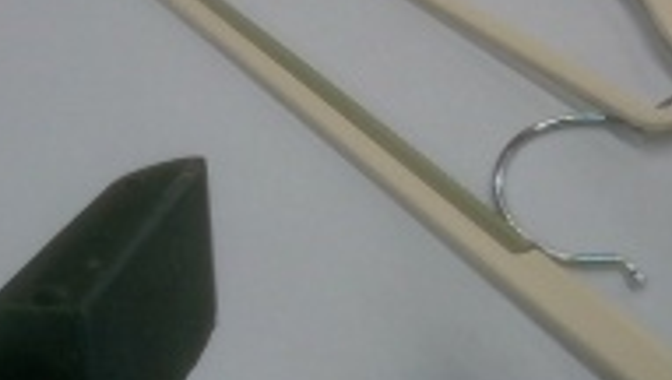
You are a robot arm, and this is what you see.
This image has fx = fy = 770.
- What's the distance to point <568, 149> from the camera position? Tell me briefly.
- The depth is 19.7 centimetres.
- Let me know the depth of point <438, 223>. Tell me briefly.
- Roughly 18.8 centimetres.
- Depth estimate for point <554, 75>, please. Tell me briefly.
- Somewhere near 21.2 centimetres.
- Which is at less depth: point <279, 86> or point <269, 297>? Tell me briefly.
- Pretty sure it's point <269, 297>.
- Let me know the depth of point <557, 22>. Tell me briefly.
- The depth is 22.6 centimetres.
